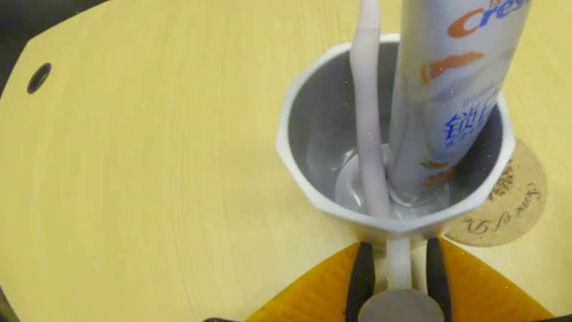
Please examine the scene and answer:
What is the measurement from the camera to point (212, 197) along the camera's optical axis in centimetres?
23.0

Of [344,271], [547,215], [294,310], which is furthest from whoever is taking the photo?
[547,215]

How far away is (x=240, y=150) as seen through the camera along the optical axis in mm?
242

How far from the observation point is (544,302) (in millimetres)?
137

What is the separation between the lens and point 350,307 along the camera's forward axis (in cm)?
9.8

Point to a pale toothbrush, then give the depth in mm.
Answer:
(364,41), 102 mm

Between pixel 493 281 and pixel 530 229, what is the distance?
0.103 m

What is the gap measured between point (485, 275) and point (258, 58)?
259mm

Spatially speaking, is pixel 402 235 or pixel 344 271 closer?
pixel 402 235

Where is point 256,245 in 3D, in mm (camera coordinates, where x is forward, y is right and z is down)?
(208, -22, 63)

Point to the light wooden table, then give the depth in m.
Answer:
[149,162], 0.257 m

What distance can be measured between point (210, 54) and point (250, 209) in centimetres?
17.7

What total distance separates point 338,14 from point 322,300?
286mm

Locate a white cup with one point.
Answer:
(309,128)

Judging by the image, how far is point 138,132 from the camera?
273 millimetres

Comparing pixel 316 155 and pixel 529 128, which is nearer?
pixel 316 155

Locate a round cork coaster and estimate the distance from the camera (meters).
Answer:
[509, 207], 0.169 meters

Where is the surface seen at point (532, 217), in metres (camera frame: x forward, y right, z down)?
(0.160, 0.152, 0.050)

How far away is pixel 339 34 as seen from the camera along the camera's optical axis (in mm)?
272

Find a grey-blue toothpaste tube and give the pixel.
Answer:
(465, 33)

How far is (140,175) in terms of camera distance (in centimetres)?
25.4

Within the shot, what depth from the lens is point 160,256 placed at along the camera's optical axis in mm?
220
